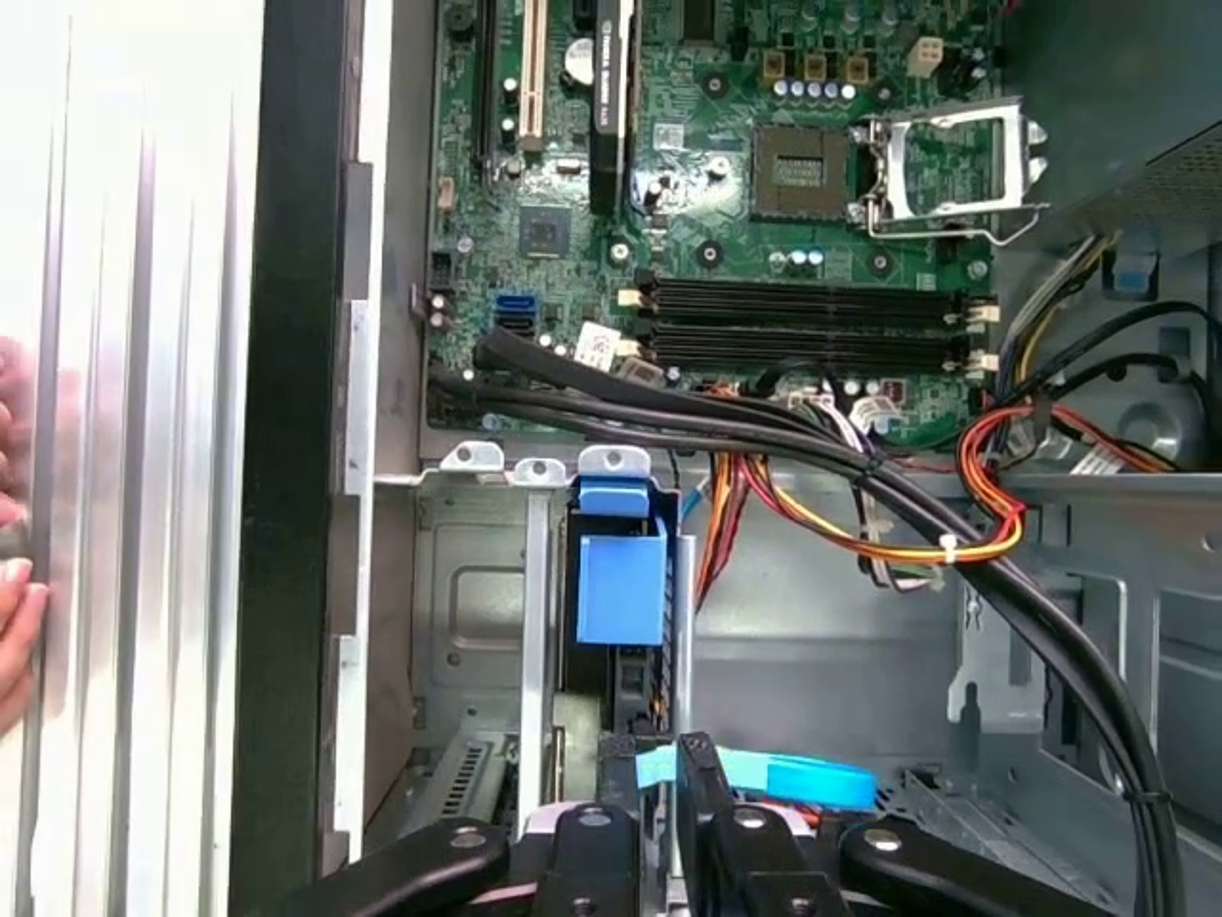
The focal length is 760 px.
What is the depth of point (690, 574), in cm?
19.5
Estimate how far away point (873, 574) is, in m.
0.290
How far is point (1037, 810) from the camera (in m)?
0.289
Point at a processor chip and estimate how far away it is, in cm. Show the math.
Position in the image: (799, 163)
Edges: (753, 173), (846, 173)
Size in pixels = 846 − 753 = 93 px
Physical size ≈ 4.1 cm
Distance from the camera = focal length × physical size ÷ size in pixels = 760 × 4.1 ÷ 93 = 33.5 cm
